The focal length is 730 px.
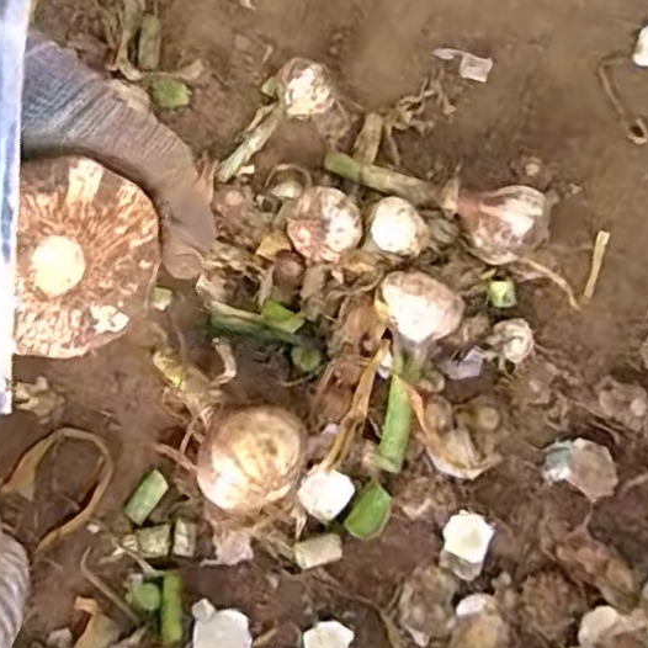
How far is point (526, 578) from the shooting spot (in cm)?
48.0

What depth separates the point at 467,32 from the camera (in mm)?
544

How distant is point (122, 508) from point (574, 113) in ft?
1.349

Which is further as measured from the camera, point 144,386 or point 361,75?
point 361,75

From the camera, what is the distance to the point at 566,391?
50.8 cm

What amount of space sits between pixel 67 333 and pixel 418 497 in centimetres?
30.8

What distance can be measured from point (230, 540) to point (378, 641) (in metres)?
0.103

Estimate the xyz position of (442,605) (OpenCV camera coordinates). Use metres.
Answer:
(0.066, 0.162, 0.472)

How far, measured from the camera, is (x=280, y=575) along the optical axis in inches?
18.32

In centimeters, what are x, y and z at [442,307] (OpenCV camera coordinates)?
(6.9, -1.2, 45.9)

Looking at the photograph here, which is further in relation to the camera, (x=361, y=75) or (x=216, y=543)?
(x=361, y=75)

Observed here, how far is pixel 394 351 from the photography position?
0.467 meters

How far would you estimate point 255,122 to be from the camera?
1.612ft

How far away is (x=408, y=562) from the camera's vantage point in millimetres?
476

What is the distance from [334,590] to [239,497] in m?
0.096

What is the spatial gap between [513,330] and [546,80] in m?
0.191

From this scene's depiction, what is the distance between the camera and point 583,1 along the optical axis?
22.21 inches

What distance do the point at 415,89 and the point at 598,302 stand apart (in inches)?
7.52

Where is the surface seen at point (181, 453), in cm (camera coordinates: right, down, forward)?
(-9.1, 8.0, 47.0)

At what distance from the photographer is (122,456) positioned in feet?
1.549
